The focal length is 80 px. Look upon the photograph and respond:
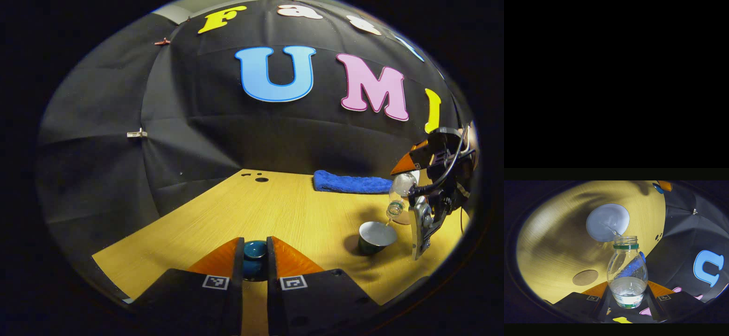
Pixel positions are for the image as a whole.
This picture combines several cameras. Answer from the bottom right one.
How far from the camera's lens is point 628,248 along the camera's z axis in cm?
9.1

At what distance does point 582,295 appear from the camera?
0.241 feet

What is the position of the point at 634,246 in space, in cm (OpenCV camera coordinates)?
(2.2, -0.8, 9.2)

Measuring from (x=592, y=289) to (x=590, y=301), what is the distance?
4.0 centimetres

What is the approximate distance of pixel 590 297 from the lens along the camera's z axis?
0.072 metres

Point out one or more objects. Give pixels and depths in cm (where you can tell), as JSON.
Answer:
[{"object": "coaster", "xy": [585, 277]}, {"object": "bottle", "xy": [627, 270], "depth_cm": 9.2}]

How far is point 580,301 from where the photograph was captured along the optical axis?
6.2 centimetres

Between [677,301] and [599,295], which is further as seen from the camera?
[599,295]

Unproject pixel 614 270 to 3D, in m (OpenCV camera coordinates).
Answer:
(-0.002, 0.027, 0.097)

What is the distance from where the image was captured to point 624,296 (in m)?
0.093

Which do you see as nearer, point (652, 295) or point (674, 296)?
point (674, 296)

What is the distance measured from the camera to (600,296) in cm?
8.2

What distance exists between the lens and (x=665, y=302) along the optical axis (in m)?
0.049

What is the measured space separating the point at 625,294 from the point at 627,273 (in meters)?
0.038

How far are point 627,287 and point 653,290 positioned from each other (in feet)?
0.129

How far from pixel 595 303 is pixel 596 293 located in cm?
3.0

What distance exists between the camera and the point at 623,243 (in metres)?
0.091
